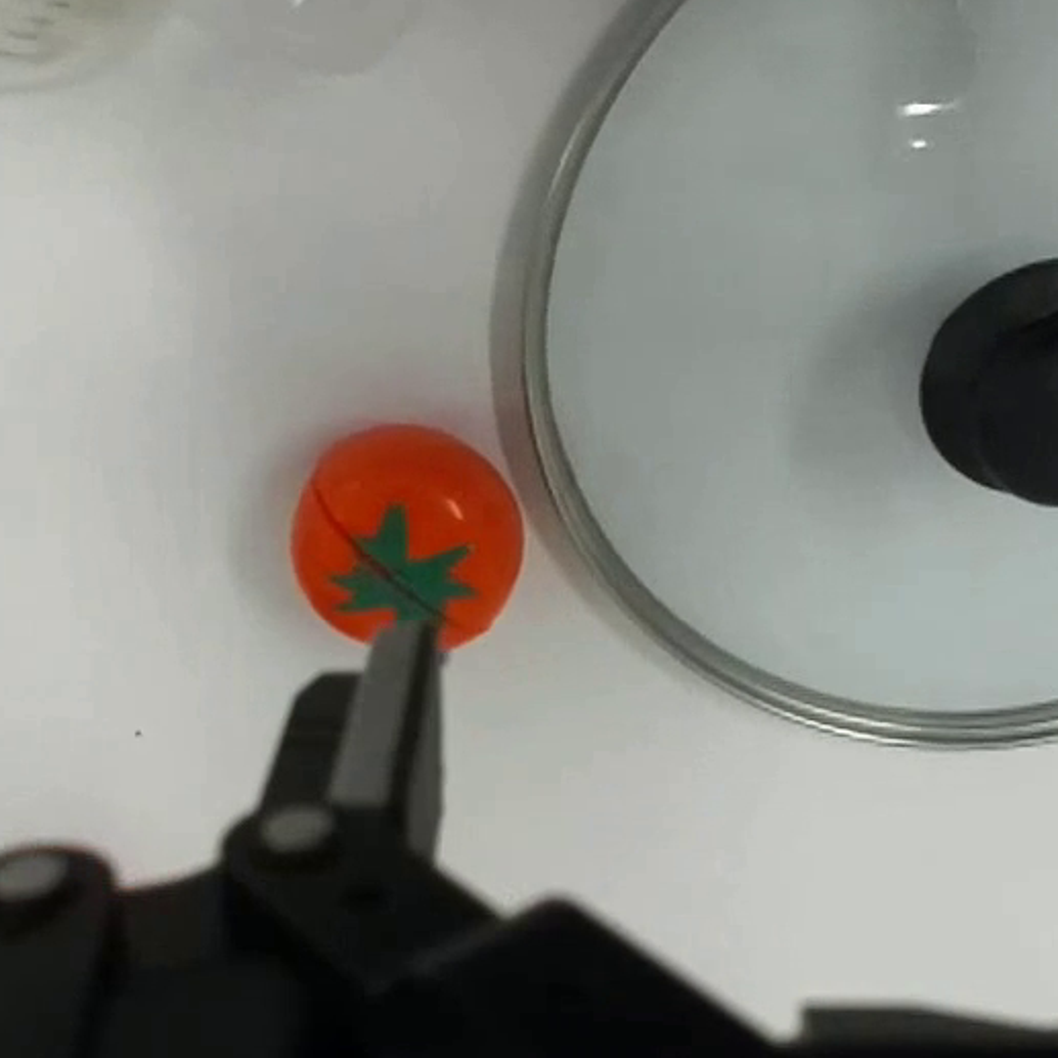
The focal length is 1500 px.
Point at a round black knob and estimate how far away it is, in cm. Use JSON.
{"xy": [1056, 348], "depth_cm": 34.7}
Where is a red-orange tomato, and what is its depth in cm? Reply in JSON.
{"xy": [410, 522], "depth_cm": 36.6}
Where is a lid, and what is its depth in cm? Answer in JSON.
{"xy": [1046, 232], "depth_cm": 38.2}
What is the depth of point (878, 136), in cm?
36.9
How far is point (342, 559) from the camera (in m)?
0.37
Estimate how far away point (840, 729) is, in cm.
45.2
